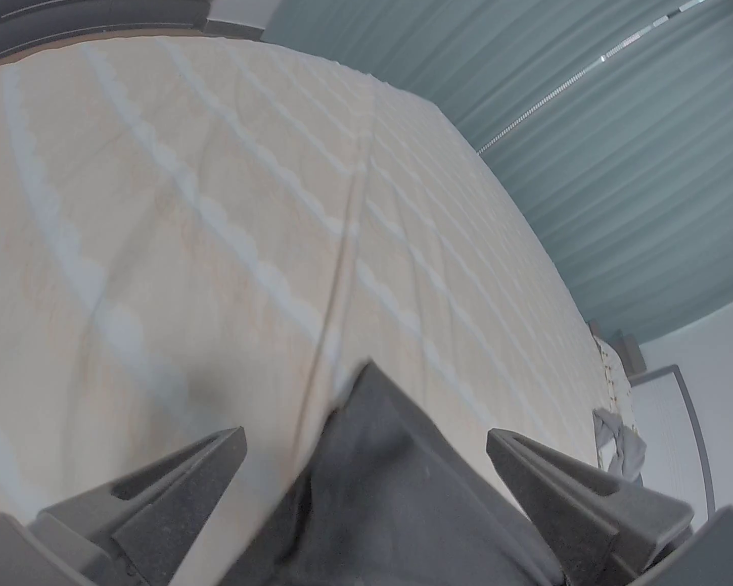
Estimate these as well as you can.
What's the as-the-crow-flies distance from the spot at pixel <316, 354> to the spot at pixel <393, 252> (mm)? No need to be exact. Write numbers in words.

One hundred twenty-eight millimetres

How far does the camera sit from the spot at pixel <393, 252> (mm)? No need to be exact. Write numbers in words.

Two hundred thirty-four millimetres

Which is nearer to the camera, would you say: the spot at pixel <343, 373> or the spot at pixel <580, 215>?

The spot at pixel <343, 373>

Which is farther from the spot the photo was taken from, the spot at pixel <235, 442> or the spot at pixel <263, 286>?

The spot at pixel <263, 286>

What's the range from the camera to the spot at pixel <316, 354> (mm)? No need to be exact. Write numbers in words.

One hundred forty millimetres

